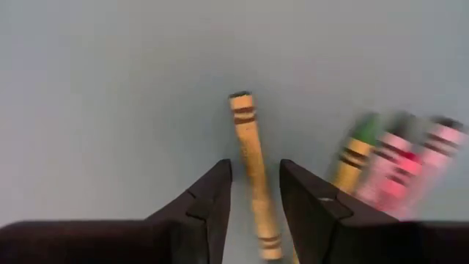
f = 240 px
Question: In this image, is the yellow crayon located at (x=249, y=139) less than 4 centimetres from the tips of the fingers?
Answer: yes

